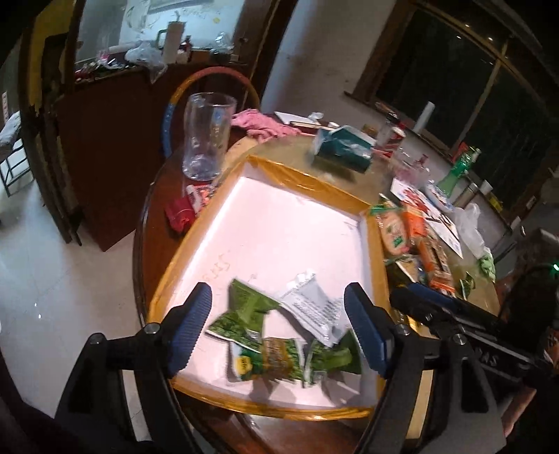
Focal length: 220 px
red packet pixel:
(182,210)
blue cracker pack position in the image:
No blue cracker pack in view
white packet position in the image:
(314,307)
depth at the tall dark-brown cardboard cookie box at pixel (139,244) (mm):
Not in the image
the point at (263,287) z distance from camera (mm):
228
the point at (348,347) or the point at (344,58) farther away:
point at (344,58)
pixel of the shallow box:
(306,178)
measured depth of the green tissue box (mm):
473
